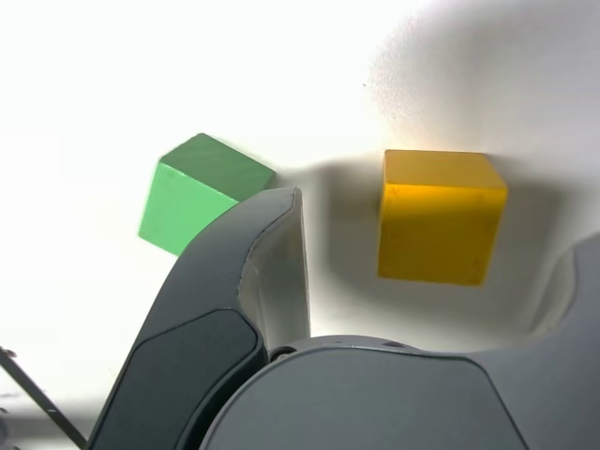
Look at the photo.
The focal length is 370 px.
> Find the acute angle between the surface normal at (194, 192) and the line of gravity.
4°.
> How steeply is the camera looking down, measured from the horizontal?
59°.
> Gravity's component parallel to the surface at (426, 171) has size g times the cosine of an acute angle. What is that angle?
0°.
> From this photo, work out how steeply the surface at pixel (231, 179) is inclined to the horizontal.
87°.
